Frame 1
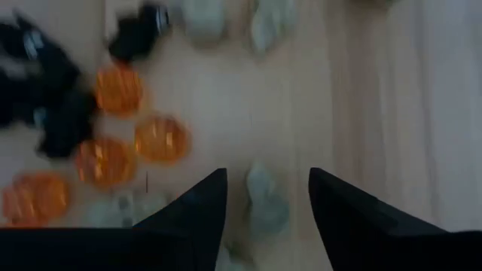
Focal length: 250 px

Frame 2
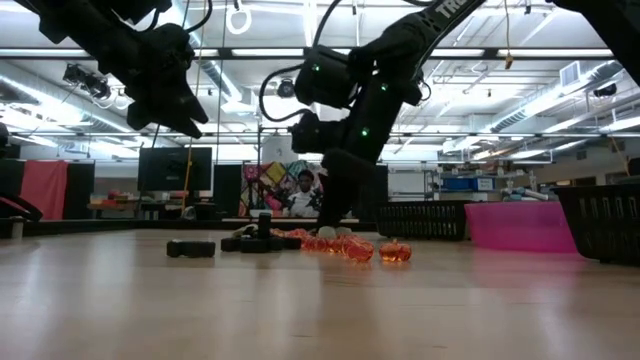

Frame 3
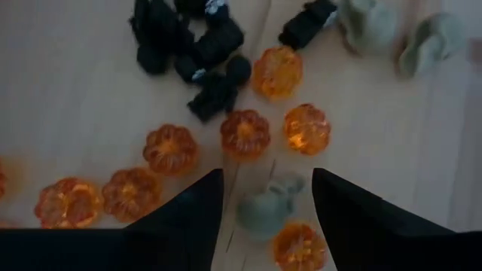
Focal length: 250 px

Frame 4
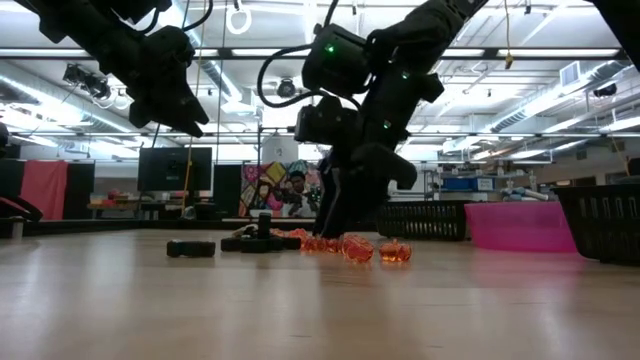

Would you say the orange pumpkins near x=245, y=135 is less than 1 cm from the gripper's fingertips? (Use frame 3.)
no
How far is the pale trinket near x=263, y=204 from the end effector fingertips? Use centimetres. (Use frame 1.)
1.8
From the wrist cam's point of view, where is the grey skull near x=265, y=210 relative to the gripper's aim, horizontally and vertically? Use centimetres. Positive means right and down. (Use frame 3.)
(0.0, 1.2)
